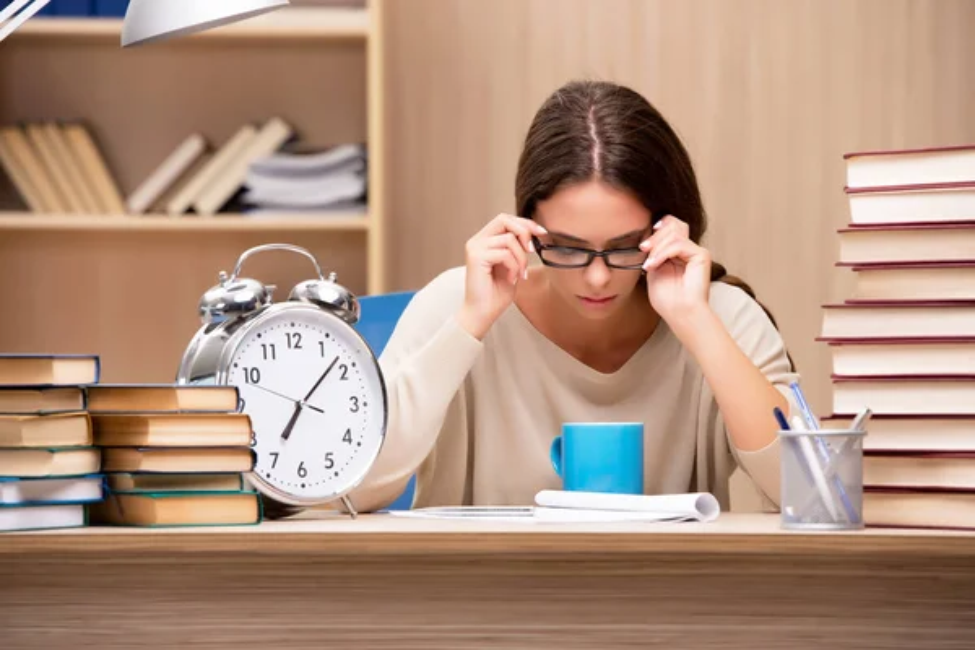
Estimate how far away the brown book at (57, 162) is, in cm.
563.7
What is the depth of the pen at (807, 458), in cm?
293.8
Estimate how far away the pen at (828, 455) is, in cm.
293.6
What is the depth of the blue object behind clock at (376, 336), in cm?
411.6
